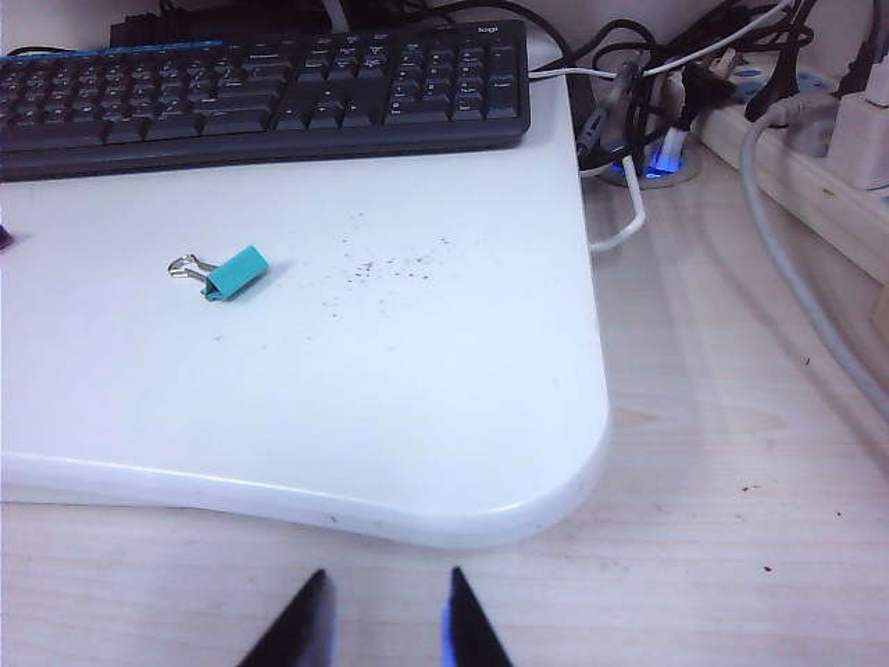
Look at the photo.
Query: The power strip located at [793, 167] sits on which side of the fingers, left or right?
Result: right
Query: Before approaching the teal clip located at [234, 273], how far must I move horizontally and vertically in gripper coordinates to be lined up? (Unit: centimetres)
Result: left by 8.7 centimetres; down by 3.6 centimetres
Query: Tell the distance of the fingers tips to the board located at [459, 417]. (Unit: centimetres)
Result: 11.4 centimetres
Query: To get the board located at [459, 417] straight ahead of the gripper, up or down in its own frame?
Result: down
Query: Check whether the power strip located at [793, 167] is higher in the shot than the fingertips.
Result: yes
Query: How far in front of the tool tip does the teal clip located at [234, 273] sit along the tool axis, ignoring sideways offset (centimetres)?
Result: 17.6 centimetres
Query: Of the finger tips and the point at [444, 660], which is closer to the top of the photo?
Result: the finger tips
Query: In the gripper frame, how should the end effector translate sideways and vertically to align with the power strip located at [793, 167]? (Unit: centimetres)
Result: right by 20.2 centimetres; down by 3.1 centimetres
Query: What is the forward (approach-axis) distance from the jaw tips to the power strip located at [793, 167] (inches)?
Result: 12.2 inches
